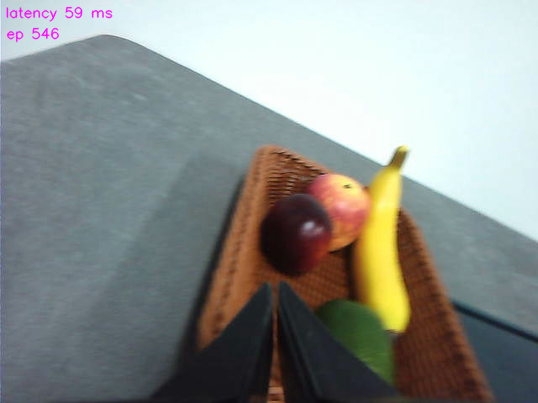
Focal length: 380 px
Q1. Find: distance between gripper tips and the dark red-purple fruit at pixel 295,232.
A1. roughly 7.3 in

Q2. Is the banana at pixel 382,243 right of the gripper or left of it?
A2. right

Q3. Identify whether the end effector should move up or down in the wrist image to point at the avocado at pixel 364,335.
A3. down

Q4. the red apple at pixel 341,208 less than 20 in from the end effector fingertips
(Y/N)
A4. Y

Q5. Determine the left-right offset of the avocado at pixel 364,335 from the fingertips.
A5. 2.1 in right

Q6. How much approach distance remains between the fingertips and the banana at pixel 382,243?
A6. roughly 8.8 in

